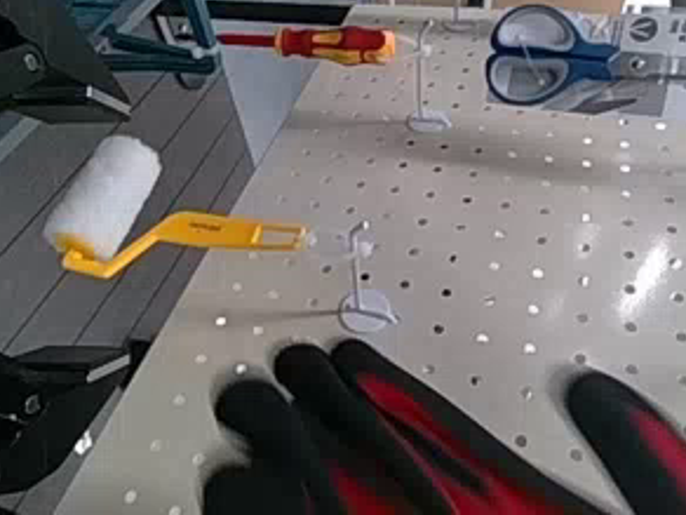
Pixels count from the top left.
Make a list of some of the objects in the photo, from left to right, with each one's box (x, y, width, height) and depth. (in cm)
1. red yellow screwdriver: [218, 26, 177, 40]; 40.6 cm
2. white hook stand: [338, 221, 61, 113]; 34.1 cm
3. white hook stand: [406, 19, 45, 115]; 45.8 cm

